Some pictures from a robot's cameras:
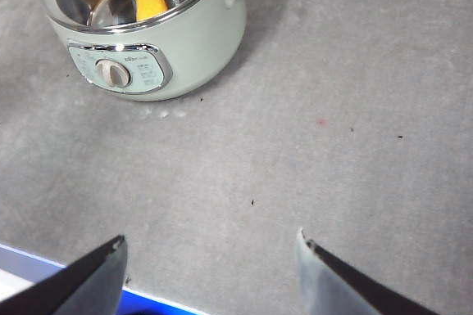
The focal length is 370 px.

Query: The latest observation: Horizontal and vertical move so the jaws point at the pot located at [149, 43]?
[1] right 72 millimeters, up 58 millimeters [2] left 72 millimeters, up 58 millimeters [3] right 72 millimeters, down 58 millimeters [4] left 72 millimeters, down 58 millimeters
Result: [2] left 72 millimeters, up 58 millimeters
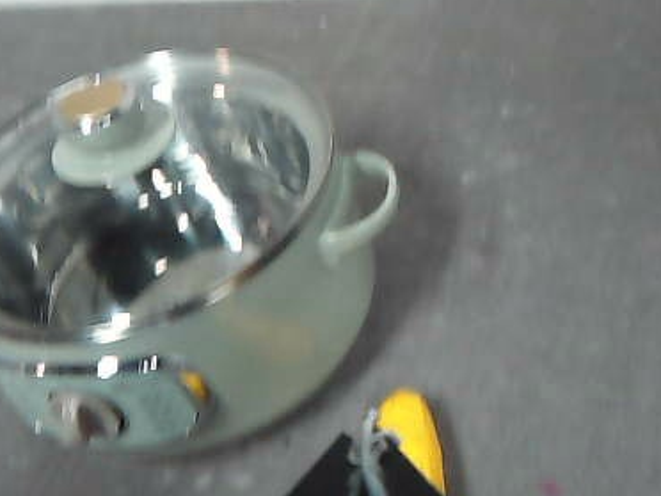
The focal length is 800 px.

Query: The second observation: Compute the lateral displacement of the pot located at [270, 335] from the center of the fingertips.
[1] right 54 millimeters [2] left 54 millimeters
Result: [2] left 54 millimeters
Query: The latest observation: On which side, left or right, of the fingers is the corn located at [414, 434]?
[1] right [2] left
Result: [1] right
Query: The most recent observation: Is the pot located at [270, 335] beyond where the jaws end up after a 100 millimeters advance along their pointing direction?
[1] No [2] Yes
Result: [2] Yes
